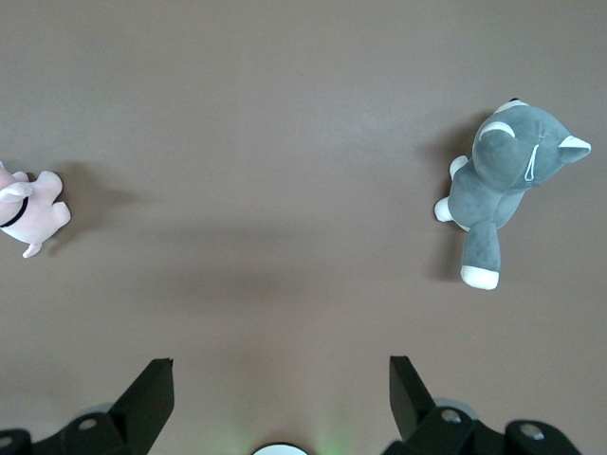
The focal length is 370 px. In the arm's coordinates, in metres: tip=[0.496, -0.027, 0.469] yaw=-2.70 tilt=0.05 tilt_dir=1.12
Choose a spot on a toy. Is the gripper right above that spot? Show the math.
Toy: pixel (522, 147)
Where the gripper would land: (308, 222)
Gap right in the image ≈ 0.276 m
Gap up in the image ≈ 0.115 m
Image right, in the arm's axes = (cos(yaw), sin(yaw)) = (cos(-2.70), sin(-2.70)) = (-0.904, -0.427)
Image up, in the arm's axes = (-sin(yaw), cos(yaw)) = (0.427, -0.904)
Move = gap right × image right + gap up × image up = 0.276 × (-0.904, -0.427) + 0.115 × (0.427, -0.904) = (-0.200, -0.222) m
Goal = tip + move = (0.496, -0.027) + (-0.200, -0.222) = (0.296, -0.249) m
Distance to move = √((-0.200)² + (-0.222)²) = 0.299 m
Lined up (within 0.02 m)? 0.299 ≥ 0.02, so no
